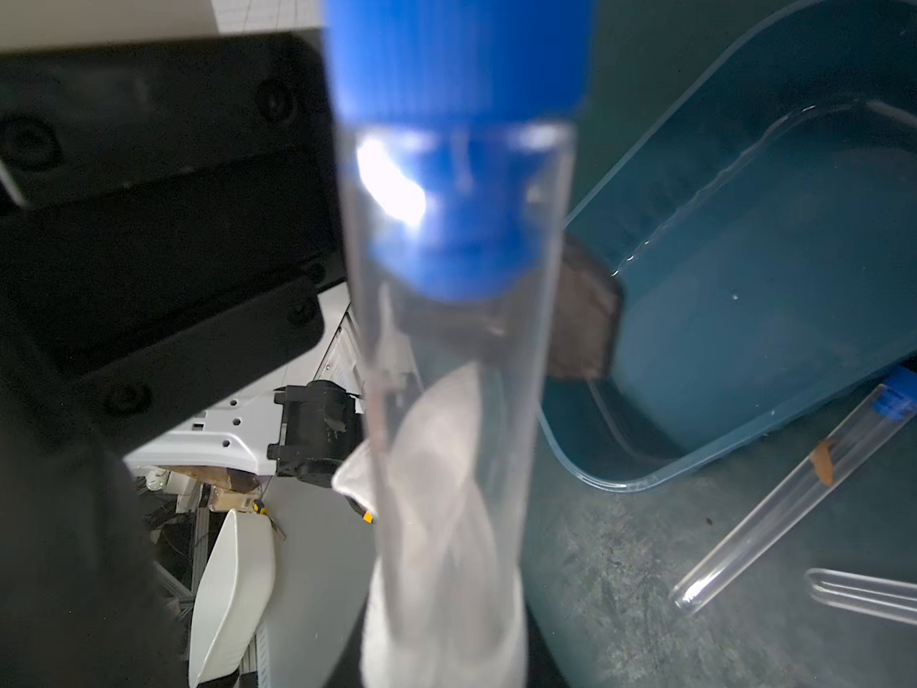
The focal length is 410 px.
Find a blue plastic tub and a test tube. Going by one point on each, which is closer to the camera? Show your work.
Blue plastic tub: at (794, 224), depth ~ 23.5 cm
Test tube: at (895, 401), depth ~ 18.5 cm
Compare the depths: 18.5 < 23.5
Closer: test tube
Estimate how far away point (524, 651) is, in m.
0.07
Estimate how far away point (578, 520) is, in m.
0.29
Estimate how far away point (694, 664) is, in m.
0.22
